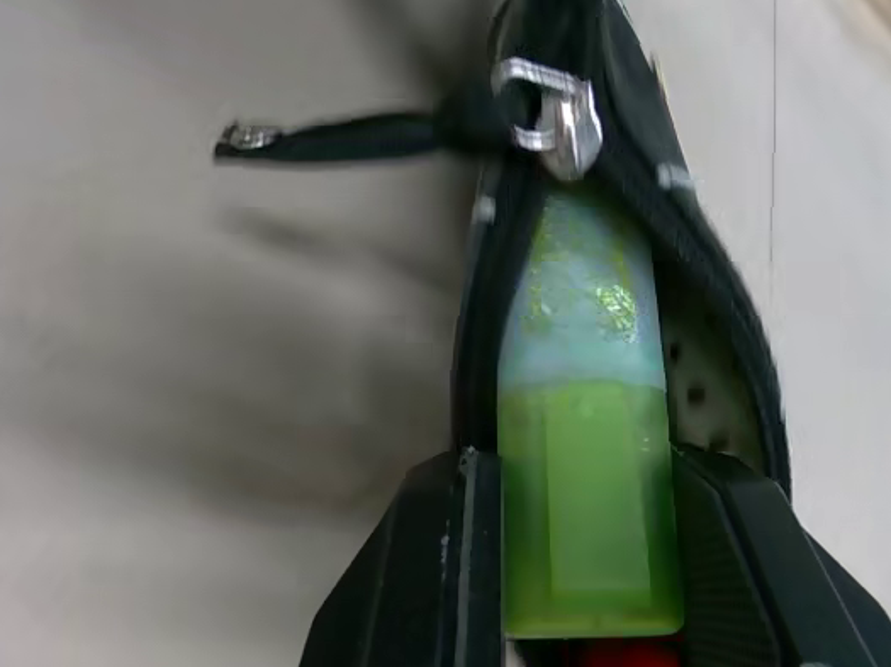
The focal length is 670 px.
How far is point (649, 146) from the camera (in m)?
0.10
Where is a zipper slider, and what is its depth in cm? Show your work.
Pixel: (569, 134)
Endpoints: (532, 63), (578, 178)
Apparent span = sqrt((578 - 532)**2 + (178 - 63)**2) = 124 px
True span ~ 2.0 cm
Depth = focal length * true span / apparent span = 670 * 2.0 / 124 = 10.8 cm
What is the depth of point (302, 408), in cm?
15.4
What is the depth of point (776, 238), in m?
0.31
